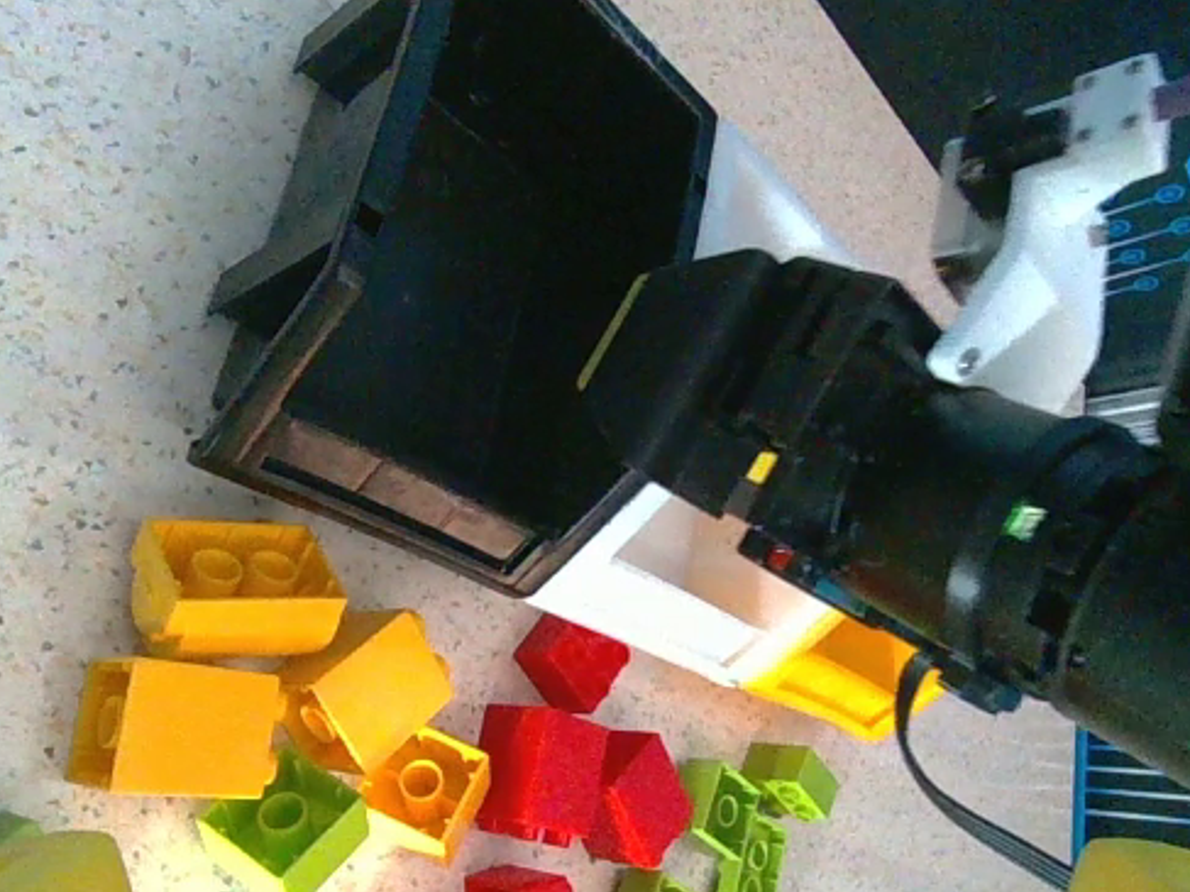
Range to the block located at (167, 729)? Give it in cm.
22.7 cm
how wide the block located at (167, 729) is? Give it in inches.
1.2 in
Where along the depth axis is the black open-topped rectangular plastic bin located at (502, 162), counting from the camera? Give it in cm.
36.4 cm
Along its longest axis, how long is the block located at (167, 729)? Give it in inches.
1.9 in
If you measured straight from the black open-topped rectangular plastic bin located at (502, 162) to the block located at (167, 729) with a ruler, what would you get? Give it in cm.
24.4 cm
